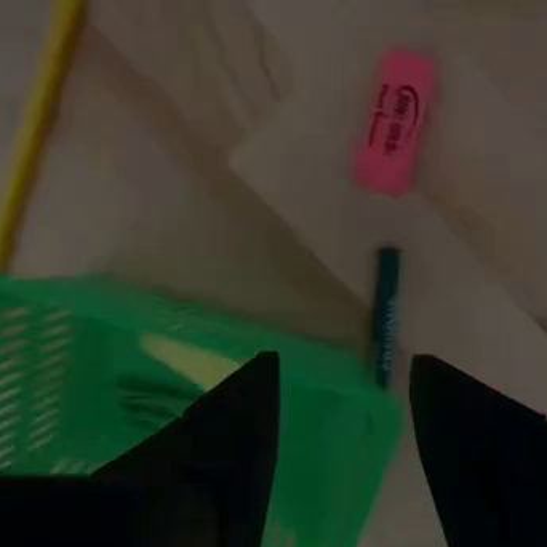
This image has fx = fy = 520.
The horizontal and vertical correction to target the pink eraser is 2.3 cm right and 5.0 cm up.
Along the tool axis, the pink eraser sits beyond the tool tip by 11.0 cm.
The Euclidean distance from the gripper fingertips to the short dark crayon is 10.9 cm.
